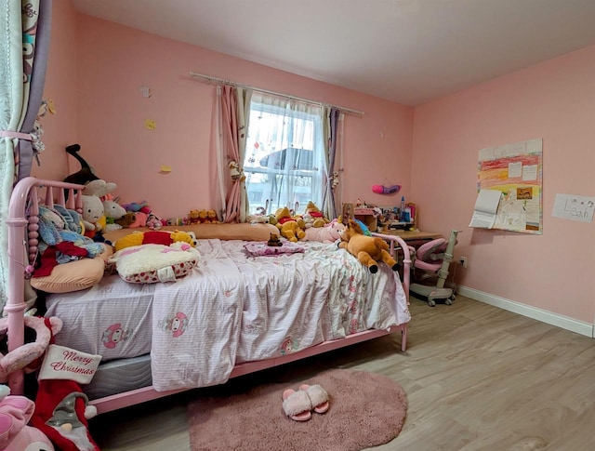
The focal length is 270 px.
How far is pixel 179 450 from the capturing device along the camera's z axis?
1.20m

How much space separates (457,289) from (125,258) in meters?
3.64

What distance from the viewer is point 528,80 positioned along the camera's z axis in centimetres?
281

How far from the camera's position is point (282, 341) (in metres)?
1.52

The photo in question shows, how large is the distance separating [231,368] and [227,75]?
8.66 ft

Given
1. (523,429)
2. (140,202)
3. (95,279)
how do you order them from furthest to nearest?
(140,202), (523,429), (95,279)

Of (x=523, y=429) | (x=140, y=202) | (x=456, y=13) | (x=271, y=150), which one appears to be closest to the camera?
(x=523, y=429)

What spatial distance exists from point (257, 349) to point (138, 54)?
263 centimetres

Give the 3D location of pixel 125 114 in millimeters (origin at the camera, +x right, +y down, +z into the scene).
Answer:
(-1490, -961, 2387)

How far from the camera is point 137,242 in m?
1.69

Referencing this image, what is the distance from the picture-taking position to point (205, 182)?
2.75 m

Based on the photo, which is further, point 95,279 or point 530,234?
point 530,234

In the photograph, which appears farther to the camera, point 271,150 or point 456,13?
point 271,150

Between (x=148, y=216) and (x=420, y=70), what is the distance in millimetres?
3119

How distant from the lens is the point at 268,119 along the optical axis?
9.75ft

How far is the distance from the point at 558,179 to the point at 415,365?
2291 millimetres

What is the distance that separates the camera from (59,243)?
1184 mm

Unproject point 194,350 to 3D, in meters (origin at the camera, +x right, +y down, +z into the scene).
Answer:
(-0.49, 0.59, 1.30)

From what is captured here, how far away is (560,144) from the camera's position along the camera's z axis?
2.59 m

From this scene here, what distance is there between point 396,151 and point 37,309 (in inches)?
158

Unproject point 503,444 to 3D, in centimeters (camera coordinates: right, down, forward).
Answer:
(96, 102, 128)

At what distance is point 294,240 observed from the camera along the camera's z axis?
104 inches

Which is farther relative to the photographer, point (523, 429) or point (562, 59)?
point (562, 59)
